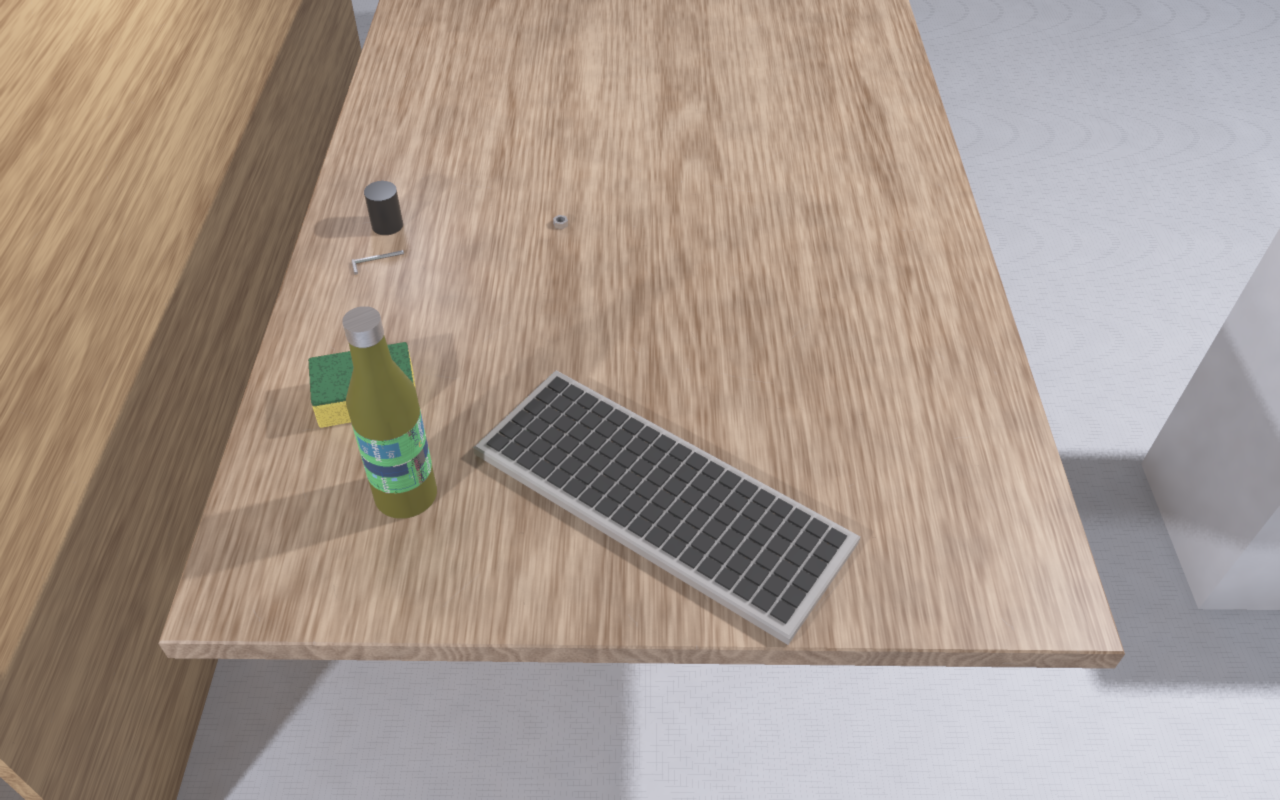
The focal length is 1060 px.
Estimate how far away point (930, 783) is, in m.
1.512
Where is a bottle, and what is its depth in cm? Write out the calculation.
Position in the image: (387, 421)
Edge pixels: (351, 420), (418, 403)
Span in pixels = √((418 - 351)² + (420 - 403)²) = 69 px
Physical span ≈ 5.7 cm
Distance from the camera = focal length · physical span / span in pixels = 1060 · 5.7 / 69 = 87.6 cm
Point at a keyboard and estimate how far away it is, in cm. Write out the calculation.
Position in the image: (672, 503)
Edge pixels: (518, 405), (824, 591)
Span in pixels = √((824 - 518)² + (591 - 405)²) = 358 px
Physical span ≈ 35.5 cm
Distance from the camera = focal length · physical span / span in pixels = 1060 · 35.5 / 358 = 105.1 cm
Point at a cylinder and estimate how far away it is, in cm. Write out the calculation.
Position in the image: (383, 207)
Edge pixels: (378, 181), (388, 234)
Span in pixels = √((388 - 378)² + (234 - 181)²) = 54 px
Physical span ≈ 6.2 cm
Distance from the camera = focal length · physical span / span in pixels = 1060 · 6.2 / 54 = 121.7 cm
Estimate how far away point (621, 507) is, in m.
0.987
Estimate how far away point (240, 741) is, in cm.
154.1
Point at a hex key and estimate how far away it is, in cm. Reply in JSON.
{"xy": [373, 258], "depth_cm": 123.8}
